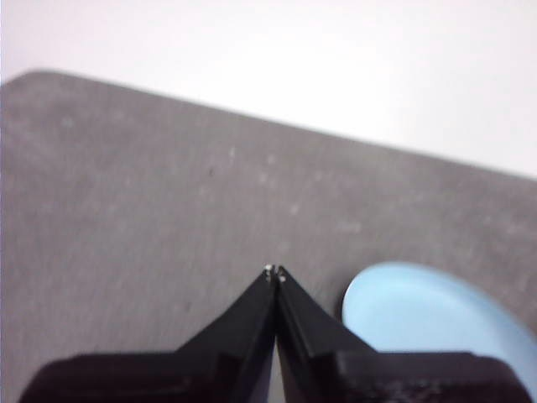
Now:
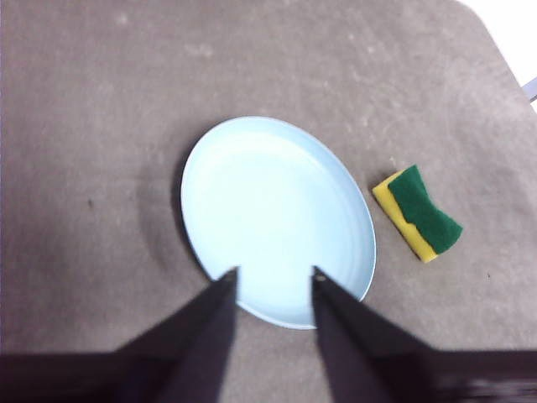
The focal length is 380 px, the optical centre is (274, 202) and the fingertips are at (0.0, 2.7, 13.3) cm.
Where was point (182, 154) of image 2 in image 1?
[341, 292]
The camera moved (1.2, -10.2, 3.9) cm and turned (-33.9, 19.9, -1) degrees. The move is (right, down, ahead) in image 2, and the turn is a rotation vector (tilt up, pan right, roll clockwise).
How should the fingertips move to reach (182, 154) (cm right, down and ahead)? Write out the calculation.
Match in image 1: (341, 292)
Lens distortion: small
With the camera's turn undone = (341, 292) rotated by (33.9, -19.9, 1) degrees = (204, 57)
Shift in y = 57 - 154 = -97 px
Pixels from centre = 57 - 202 = -145 px
Depth = (focal length * move down - pixels from centre * move ahead) / shift = (380 * (-10.2) - (-145) * 3.9) / (-97) = (-3876 - (-565.5)) / (-97) = -3310.5 / (-97) = 34.1 cm
Right of the camera = (x - centre x) * depth / focal length = (182 - 274) * 34.1 / 380 = -8.3 cm
Down from the camera = (y - centre y) * depth / focal length = (154 - 202) * 34.1 / 380 = -4.3 cm
Offset = (right, down, depth) - fingertips = (-8.3, -4.3, 34.1) - (0.0, 2.7, 13.3) = (-8.3, -7.0, 20.8) cm
Between the fingers? no
